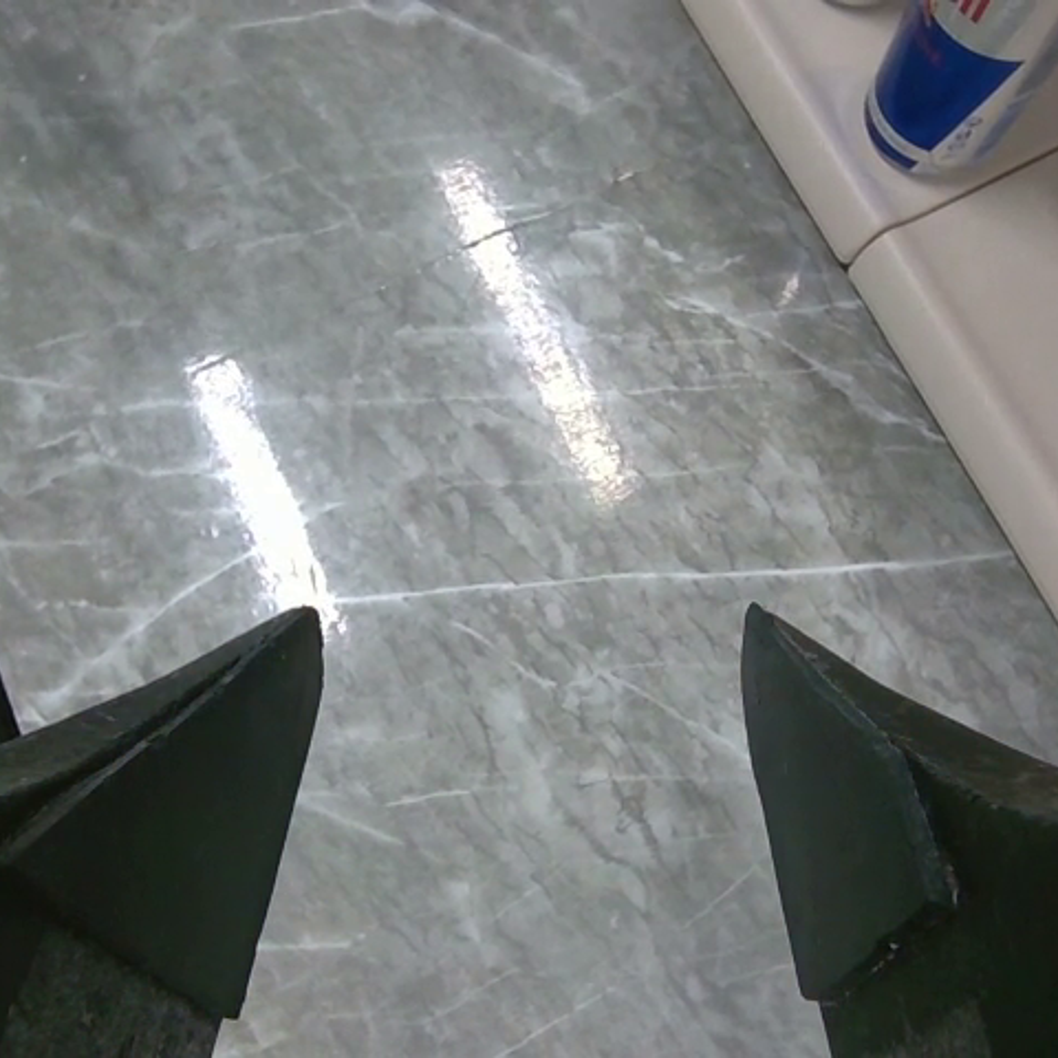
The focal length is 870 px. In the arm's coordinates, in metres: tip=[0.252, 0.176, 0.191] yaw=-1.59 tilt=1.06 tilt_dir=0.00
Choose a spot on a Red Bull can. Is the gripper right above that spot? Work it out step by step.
Red Bull can: pixel (964, 67)
Where the gripper would land: (559, 663)
Gap right in the picture ≈ 0.130 m
Gap up in the picture ≈ 0.185 m
Picture right, in the arm's axes = (cos(yaw), sin(yaw)) = (cos(-1.59), sin(-1.59)) = (-0.019, -1.000)
Picture up, in the arm's axes = (-sin(yaw), cos(yaw)) = (1.000, -0.019)
Move = gap right * picture right + gap up * picture up = 0.130 * (-0.019, -1.000) + 0.185 * (1.000, -0.019) = (0.183, -0.134) m
Target = tip + move = (0.252, 0.176) + (0.183, -0.134) = (0.435, 0.042) m
Distance to move = sqrt(0.183^2 + (-0.134)^2) = 0.227 m
Lined up (within 0.02 m)? 0.227 >= 0.02, so no
